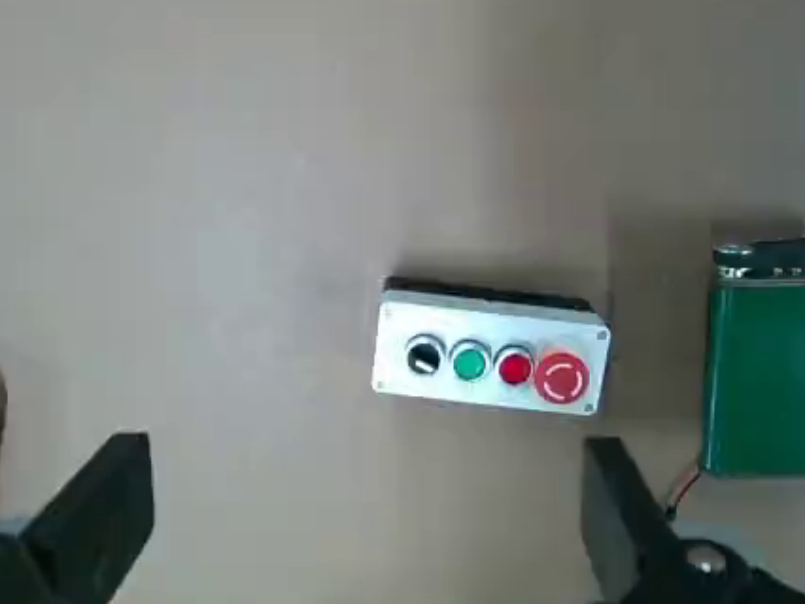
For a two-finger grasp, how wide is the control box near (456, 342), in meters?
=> About 0.089 meters.
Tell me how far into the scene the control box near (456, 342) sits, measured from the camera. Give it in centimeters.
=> About 53.6 centimeters.
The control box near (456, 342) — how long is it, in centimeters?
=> About 17.0 centimeters.
